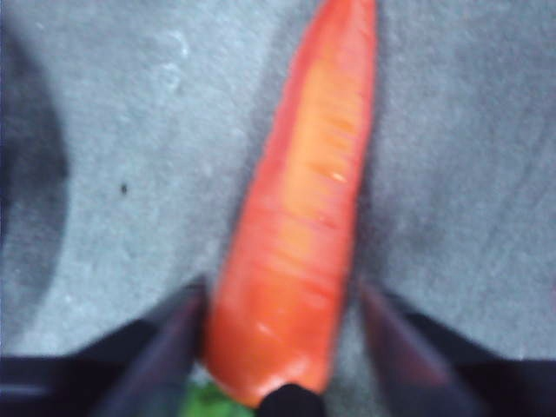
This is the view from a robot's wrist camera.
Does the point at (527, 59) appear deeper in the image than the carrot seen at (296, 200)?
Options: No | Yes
Yes
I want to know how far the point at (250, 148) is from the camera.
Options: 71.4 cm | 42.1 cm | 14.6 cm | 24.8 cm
14.6 cm
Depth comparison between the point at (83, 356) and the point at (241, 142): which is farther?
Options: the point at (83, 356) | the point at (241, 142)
the point at (241, 142)
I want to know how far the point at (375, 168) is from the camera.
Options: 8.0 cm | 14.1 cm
14.1 cm
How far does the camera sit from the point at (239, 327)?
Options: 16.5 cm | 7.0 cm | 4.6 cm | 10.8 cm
10.8 cm
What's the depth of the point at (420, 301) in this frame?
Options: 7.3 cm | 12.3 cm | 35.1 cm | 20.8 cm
12.3 cm
